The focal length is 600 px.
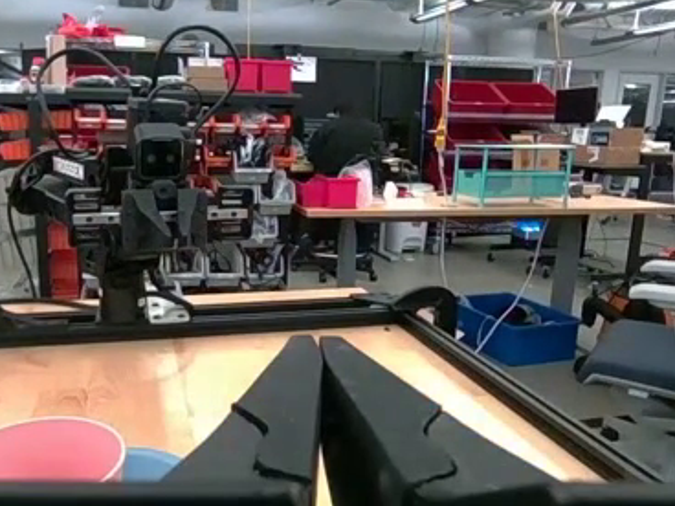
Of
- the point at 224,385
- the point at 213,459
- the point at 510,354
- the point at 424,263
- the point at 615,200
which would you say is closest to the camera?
the point at 213,459

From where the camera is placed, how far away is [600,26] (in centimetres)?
523.9

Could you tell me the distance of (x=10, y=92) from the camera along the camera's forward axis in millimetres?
2165

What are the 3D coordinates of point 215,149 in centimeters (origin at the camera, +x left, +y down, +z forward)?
(44.6, -37.5, 211.0)

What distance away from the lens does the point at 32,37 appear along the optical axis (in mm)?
4408

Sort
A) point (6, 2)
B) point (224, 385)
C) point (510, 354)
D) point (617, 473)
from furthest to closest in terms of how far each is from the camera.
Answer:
point (6, 2), point (510, 354), point (224, 385), point (617, 473)

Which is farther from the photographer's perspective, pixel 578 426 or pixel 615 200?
pixel 615 200

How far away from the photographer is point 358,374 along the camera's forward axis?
85 millimetres

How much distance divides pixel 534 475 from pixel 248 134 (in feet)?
6.980

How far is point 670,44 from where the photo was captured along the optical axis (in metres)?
5.364

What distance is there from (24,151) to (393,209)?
4.755 feet

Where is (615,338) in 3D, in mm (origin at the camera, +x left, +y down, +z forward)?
(-774, 242, 1791)

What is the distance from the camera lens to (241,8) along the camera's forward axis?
4624mm

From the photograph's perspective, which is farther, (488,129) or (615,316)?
(488,129)

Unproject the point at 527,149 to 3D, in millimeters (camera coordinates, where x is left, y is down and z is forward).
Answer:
(-777, -432, 2604)

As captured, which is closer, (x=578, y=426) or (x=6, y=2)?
(x=578, y=426)

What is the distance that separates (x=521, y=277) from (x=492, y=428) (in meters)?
3.252

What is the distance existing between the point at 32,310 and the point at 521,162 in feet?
7.495

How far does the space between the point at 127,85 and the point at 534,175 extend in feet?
5.468

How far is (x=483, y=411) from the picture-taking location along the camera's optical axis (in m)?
0.565

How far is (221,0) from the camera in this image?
459.4 cm

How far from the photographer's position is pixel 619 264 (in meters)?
3.935

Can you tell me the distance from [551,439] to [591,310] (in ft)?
7.402
